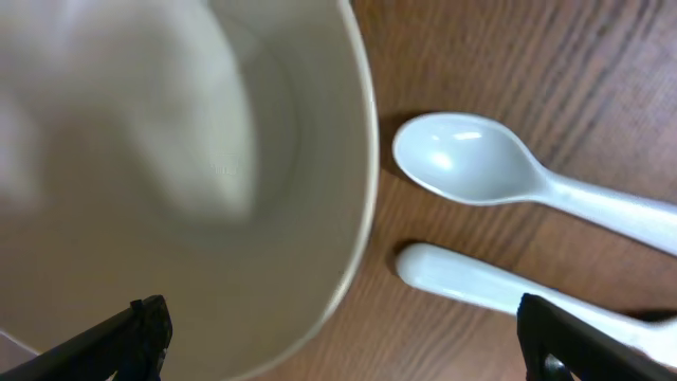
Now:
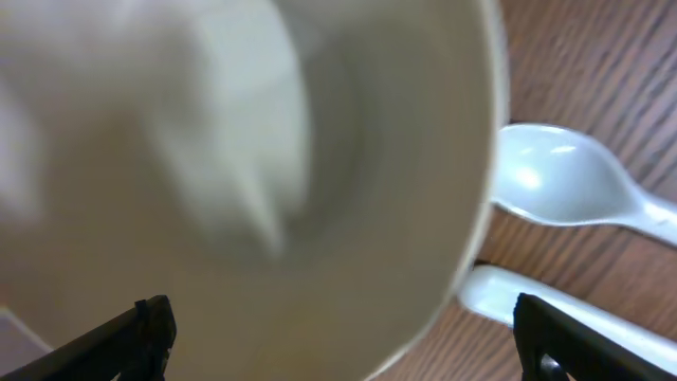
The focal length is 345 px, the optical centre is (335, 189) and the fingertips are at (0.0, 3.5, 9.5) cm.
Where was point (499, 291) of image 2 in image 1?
[434, 267]
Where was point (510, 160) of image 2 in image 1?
[428, 147]
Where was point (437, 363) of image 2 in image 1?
[388, 336]
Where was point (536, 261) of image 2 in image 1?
[467, 238]
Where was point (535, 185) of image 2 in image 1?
[453, 169]
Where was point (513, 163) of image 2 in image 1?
[433, 150]
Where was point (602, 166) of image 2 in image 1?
[512, 150]
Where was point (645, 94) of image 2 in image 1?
[548, 82]
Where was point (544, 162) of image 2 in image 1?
[458, 148]
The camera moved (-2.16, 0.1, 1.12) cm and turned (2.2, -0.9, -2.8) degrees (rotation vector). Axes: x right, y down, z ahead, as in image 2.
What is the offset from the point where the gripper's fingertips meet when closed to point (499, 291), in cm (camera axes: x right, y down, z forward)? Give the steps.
In image 1: (434, 267)
Lens distortion: small
Without the rotation = (434, 267) rotated by (-2.2, 0.9, 2.8) degrees = (437, 286)
Disparity in x = 437 − 499 = -62 px
Pixels from centre = 437 − 335 = 102 px
Depth = (focal length × move right − pixels from centre × move ahead) ÷ disparity = (345 × (-2.16) − 102 × 1.12) ÷ (-62) = (-745.2 − 114.24) ÷ (-62) = -859.44 ÷ (-62) = 13.9 cm
Right of the camera = (x − centre x) × depth ÷ focal length = (499 − 335) × 13.9 ÷ 345 = 6.6 cm
Down from the camera = (y − centre y) × depth ÷ focal length = (291 − 189) × 13.9 ÷ 345 = 4.1 cm
From the fingertips = (right, down, depth) − fingertips = (6.6, 4.1, 13.9) − (0.0, 3.5, 9.5) = (6.6, 0.6, 4.4) cm
Between the fingers? no
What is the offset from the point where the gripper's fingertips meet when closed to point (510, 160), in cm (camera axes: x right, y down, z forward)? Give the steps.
In image 1: (428, 147)
Lens distortion: small
Without the rotation = (428, 147) rotated by (-2.2, 0.9, 2.8) degrees = (435, 165)
Disparity in x = 435 − 510 = -75 px
Pixels from centre = 435 − 335 = 100 px
Depth = (focal length × move right − pixels from centre × move ahead) ÷ disparity = (345 × (-2.16) − 100 × 1.12) ÷ (-75) = (-745.2 − 112) ÷ (-75) = -857.2 ÷ (-75) = 11.4 cm
Right of the camera = (x − centre x) × depth ÷ focal length = (510 − 335) × 11.4 ÷ 345 = 5.8 cm
Down from the camera = (y − centre y) × depth ÷ focal length = (160 − 189) × 11.4 ÷ 345 = -1.0 cm
From the fingertips = (right, down, depth) − fingertips = (5.8, -1.0, 11.4) − (0.0, 3.5, 9.5) = (5.8, -4.5, 1.9) cm
Between the fingers? no
